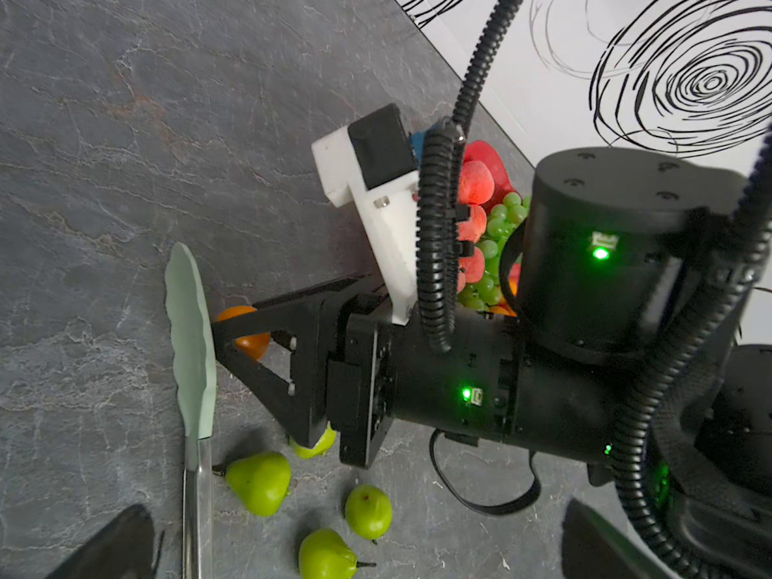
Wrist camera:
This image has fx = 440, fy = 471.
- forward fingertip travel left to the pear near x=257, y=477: 10.1 cm
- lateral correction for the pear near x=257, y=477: left
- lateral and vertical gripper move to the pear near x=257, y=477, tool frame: 5.4 cm to the left, then 11.1 cm down
